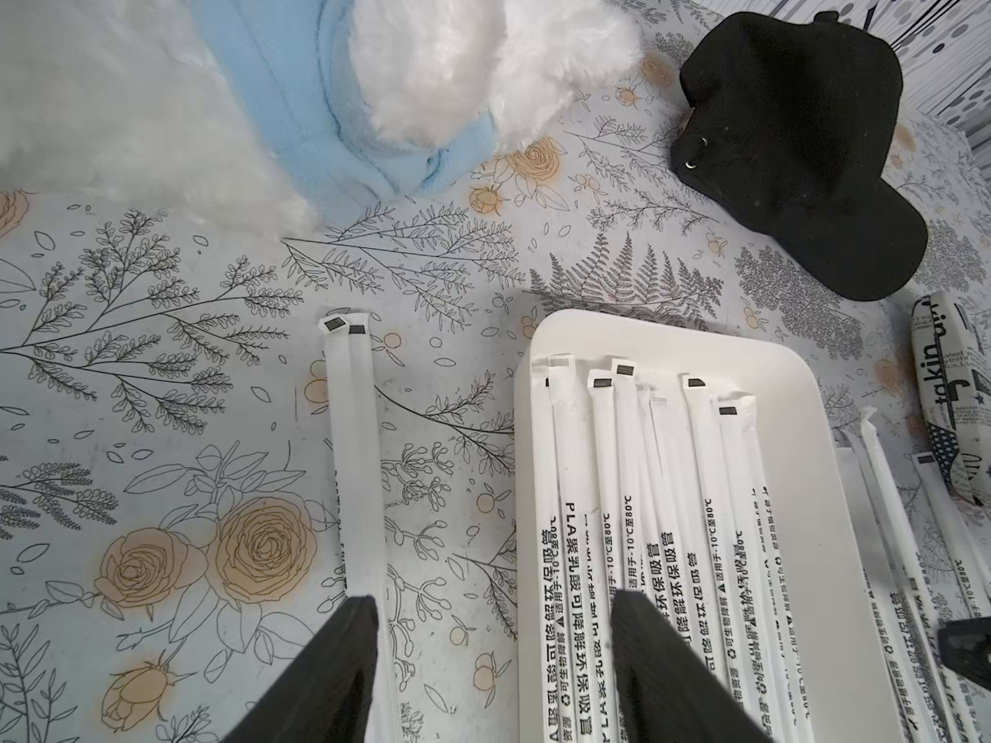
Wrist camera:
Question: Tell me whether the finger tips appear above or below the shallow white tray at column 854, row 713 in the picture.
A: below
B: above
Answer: B

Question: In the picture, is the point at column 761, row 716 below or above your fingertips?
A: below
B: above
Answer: A

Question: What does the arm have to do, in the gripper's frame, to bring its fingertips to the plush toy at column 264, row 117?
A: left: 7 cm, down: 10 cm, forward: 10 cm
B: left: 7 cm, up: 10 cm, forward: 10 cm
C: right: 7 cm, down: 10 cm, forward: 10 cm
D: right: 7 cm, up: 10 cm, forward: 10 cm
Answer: B

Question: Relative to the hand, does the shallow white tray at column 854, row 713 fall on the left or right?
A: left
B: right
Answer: B

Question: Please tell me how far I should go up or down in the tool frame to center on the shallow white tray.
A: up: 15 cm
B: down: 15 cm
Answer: B

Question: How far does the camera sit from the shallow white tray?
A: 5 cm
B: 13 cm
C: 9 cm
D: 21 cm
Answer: D

